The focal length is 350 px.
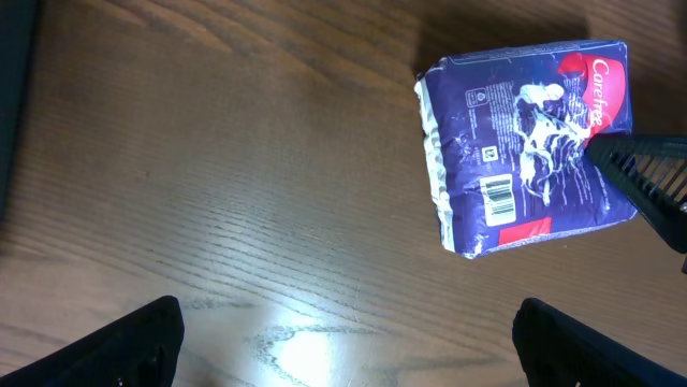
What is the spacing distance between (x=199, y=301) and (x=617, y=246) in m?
0.353

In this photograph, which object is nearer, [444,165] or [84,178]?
[444,165]

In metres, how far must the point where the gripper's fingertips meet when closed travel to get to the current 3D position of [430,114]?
0.164

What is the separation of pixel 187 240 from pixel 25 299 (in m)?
0.133

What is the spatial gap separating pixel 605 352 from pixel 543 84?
188 mm

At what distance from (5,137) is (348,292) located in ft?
0.880

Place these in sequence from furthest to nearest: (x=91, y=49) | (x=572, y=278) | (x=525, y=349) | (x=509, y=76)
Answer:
(x=572, y=278) > (x=91, y=49) > (x=509, y=76) > (x=525, y=349)

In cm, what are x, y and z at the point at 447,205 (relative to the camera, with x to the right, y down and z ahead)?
(6.7, 0.8, 23.1)

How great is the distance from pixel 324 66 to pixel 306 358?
235 mm

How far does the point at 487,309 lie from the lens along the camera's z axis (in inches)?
11.66

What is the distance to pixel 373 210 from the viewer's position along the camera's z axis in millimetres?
274

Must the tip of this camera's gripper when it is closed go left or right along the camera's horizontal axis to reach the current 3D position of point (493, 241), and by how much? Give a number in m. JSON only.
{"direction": "right", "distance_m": 0.094}

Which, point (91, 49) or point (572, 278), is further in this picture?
point (572, 278)

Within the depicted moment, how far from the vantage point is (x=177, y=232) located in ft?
0.872

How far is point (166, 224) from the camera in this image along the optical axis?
0.867 ft

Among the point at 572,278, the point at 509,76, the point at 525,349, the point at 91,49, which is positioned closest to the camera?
the point at 525,349

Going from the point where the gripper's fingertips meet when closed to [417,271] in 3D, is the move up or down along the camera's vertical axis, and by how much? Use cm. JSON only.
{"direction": "down", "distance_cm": 2.9}

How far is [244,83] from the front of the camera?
251mm

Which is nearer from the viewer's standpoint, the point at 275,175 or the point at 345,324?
the point at 275,175

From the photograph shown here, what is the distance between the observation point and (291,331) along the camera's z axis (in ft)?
0.940

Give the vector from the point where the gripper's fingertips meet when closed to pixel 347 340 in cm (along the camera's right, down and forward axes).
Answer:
(0.1, 8.8, 19.6)

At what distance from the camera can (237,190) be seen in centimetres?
26.4

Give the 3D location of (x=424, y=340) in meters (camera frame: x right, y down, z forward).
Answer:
(0.066, 0.124, 0.297)

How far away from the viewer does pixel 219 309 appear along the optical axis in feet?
0.915

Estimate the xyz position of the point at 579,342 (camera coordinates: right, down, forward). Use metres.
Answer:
(0.047, 0.030, 0.070)

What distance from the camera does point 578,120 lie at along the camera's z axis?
0.215 metres

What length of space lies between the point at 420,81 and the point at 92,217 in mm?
258
